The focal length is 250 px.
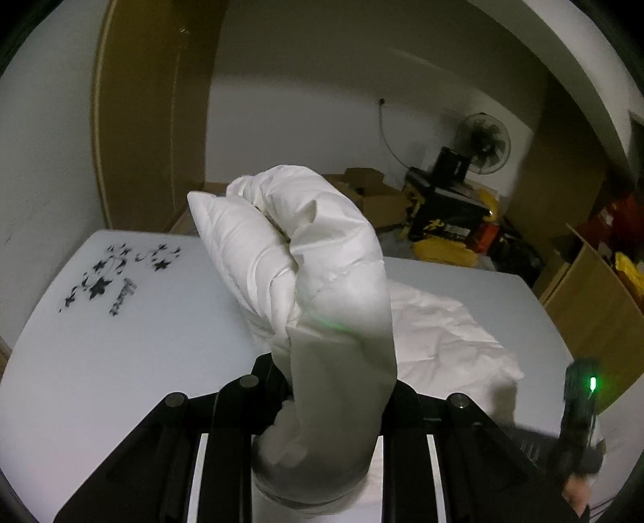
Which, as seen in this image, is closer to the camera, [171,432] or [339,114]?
[171,432]

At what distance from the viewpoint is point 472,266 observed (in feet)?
4.599

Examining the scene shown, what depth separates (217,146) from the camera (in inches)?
57.02

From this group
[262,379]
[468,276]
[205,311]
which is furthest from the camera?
[468,276]

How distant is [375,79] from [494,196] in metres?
1.320

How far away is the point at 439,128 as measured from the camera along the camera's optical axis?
1.402 m

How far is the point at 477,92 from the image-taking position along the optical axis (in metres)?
1.177

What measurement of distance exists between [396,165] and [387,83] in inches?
23.99

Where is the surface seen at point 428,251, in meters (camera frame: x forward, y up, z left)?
(1.358, 0.116, -0.648)

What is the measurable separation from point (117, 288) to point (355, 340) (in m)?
0.480

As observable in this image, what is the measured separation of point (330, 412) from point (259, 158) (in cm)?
172.6

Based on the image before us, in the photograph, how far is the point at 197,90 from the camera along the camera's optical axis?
969 mm

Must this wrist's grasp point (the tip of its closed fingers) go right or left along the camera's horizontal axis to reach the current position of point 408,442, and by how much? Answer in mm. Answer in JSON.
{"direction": "right", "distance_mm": 24}

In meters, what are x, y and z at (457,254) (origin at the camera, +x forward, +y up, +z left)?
(1.399, 0.104, -0.881)

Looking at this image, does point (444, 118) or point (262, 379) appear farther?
point (444, 118)

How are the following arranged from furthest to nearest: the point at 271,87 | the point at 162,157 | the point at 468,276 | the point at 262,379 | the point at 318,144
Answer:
the point at 318,144 → the point at 271,87 → the point at 162,157 → the point at 468,276 → the point at 262,379

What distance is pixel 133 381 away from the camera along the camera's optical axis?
22.4 centimetres

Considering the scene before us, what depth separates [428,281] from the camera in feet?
1.768

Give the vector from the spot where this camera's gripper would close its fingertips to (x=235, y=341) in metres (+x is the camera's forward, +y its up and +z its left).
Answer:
(0.187, -0.062, 0.114)

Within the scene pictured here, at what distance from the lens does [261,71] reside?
114.6cm

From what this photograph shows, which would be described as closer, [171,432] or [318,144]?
[171,432]

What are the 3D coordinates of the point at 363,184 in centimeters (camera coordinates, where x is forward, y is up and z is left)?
(138.9, 51.4, -26.5)

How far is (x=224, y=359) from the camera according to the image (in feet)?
0.968

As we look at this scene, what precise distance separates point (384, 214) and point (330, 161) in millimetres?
576

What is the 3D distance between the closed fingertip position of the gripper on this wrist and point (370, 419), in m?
0.070

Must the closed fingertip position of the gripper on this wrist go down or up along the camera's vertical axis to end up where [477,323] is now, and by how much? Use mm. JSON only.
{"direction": "down", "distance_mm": 80}
